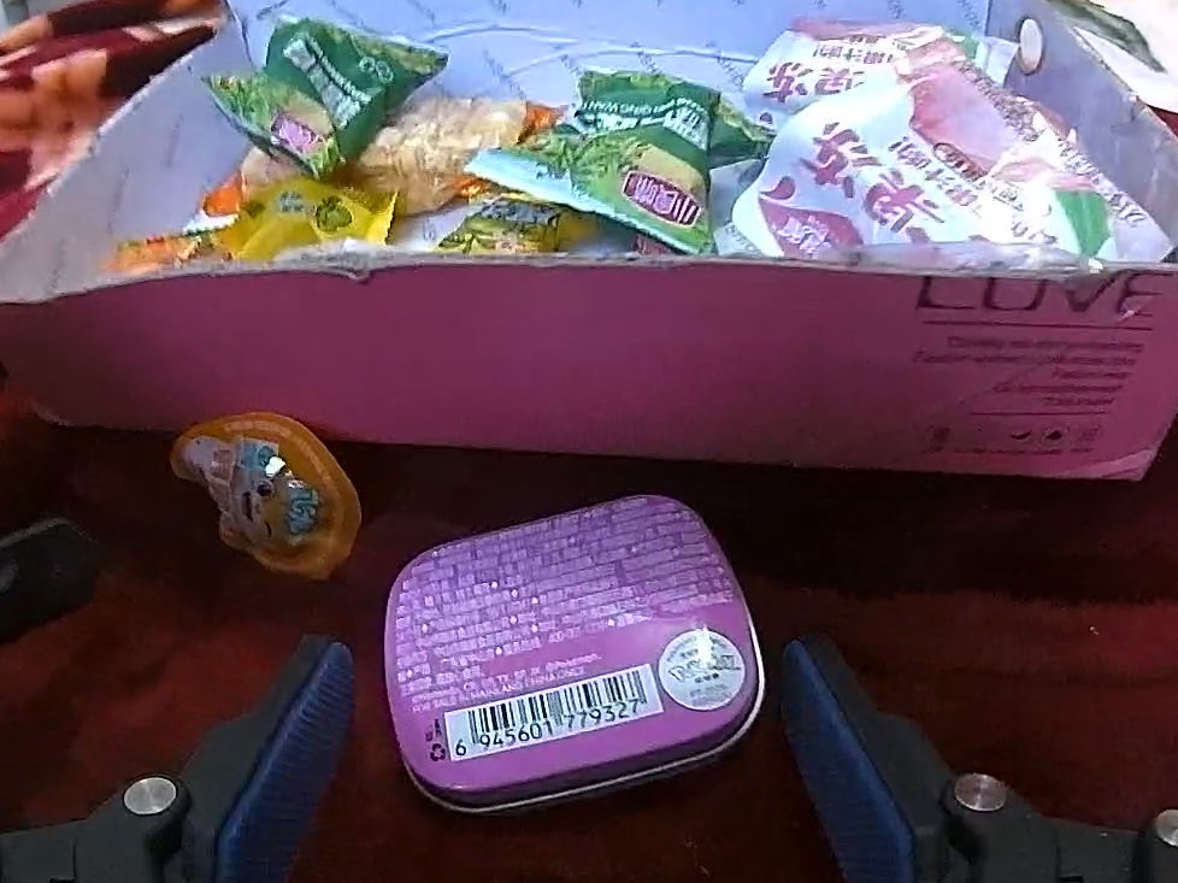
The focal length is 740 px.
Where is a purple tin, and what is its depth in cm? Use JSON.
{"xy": [576, 652], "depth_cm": 10.7}
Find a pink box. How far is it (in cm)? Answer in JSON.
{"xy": [594, 366], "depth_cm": 11.8}
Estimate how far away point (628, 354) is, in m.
0.115
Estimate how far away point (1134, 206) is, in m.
0.110
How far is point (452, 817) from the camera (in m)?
0.106
